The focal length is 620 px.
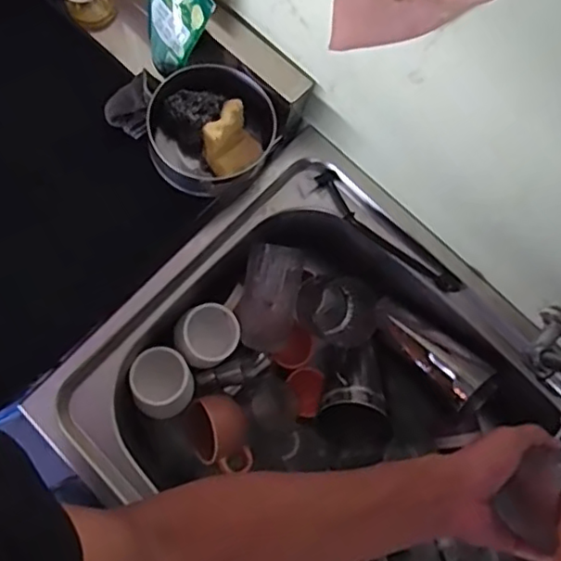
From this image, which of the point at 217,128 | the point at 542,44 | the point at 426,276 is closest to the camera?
the point at 542,44

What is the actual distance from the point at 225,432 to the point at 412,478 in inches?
12.60

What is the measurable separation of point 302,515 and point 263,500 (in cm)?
3.0

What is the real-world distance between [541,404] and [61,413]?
1.829 ft

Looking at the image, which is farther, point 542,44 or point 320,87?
point 320,87

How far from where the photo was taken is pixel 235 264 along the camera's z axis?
0.80m

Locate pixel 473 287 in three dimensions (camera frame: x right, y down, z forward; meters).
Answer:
(0.222, 0.005, 0.768)

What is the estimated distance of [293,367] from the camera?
33.87 inches

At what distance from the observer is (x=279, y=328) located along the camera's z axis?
2.607 ft

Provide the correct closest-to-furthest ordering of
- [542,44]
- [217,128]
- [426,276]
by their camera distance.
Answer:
[542,44]
[217,128]
[426,276]

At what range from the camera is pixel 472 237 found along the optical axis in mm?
721

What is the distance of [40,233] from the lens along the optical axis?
0.70 metres

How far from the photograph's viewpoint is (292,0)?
0.58 m

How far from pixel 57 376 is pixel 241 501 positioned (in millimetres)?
327

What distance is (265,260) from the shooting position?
2.635 ft

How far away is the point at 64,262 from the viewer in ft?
2.36

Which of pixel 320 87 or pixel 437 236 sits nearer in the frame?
pixel 320 87

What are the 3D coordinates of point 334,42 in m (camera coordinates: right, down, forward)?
(0.045, -0.203, 0.516)

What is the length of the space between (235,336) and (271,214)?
0.16 meters

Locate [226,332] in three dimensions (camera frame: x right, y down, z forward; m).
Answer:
(-0.069, 0.062, 0.778)

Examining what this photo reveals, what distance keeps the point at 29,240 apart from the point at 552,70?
1.818 feet

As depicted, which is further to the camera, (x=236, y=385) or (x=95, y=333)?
(x=236, y=385)

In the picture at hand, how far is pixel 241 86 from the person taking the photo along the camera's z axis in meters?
0.69
